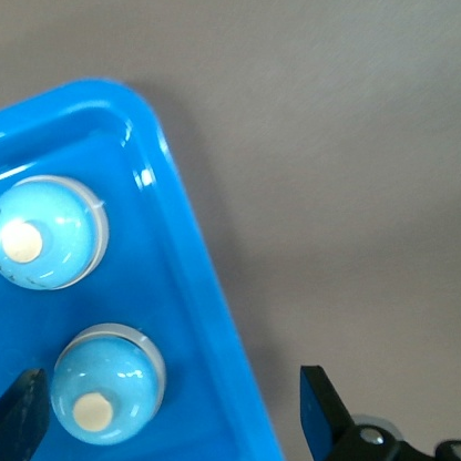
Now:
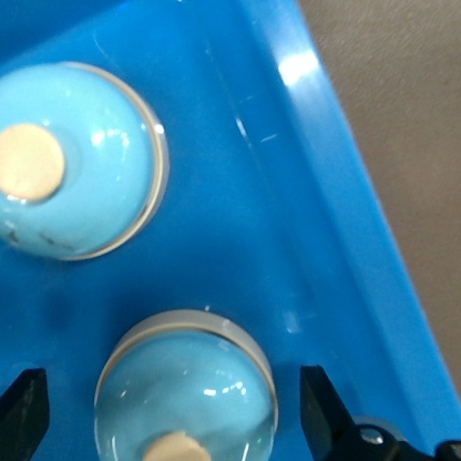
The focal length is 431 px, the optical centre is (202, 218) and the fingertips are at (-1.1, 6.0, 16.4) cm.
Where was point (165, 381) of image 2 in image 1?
[94, 364]
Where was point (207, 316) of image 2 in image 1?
[124, 328]
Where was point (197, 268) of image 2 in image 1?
[122, 297]
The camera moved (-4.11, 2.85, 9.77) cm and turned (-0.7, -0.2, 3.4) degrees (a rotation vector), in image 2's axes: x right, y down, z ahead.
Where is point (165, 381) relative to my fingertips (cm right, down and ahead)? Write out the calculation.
Same point in image 1: (94, 364)
Lens distortion: small
With the camera's turn undone = (94, 364) rotated by (0.7, 0.2, -3.4) degrees = (105, 364)
Parallax in x = 105 - 165 = -60 px
Pixels from centre = 105 - 202 = -97 px
Depth = (focal length * move right - pixels from centre * move ahead) / parallax = (431 * (-4.11) - (-97) * 9.77) / (-60) = (-1771.41 - (-947.69)) / (-60) = -823.72 / (-60) = 13.7 cm
Right of the camera = (x - centre x) * depth / focal length = (165 - 202) * 13.7 / 431 = -1.2 cm
Down from the camera = (y - centre y) * depth / focal length = (381 - 218) * 13.7 / 431 = 5.2 cm
From the fingertips = (right, down, depth) - fingertips = (-1.2, 5.2, 13.7) - (-1.1, 6.0, 16.4) = (-0.1, -0.8, -2.7) cm
Between the fingers? maybe
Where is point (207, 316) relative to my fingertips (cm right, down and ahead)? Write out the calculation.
Same point in image 1: (124, 328)
Lens distortion: small
With the camera's turn undone = (124, 328) rotated by (0.7, 0.2, -3.4) degrees = (132, 327)
Parallax in x = 132 - 207 = -75 px
Pixels from centre = 132 - 202 = -70 px
Depth = (focal length * move right - pixels from centre * move ahead) / parallax = (431 * (-4.11) - (-70) * 9.77) / (-75) = (-1771.41 - (-683.9)) / (-75) = -1087.51 / (-75) = 14.5 cm
Right of the camera = (x - centre x) * depth / focal length = (207 - 202) * 14.5 / 431 = 0.2 cm
Down from the camera = (y - centre y) * depth / focal length = (316 - 218) * 14.5 / 431 = 3.3 cm
From the fingertips = (right, down, depth) - fingertips = (0.2, 3.3, 14.5) - (-1.1, 6.0, 16.4) = (1.3, -2.7, -1.9) cm
Between the fingers? no
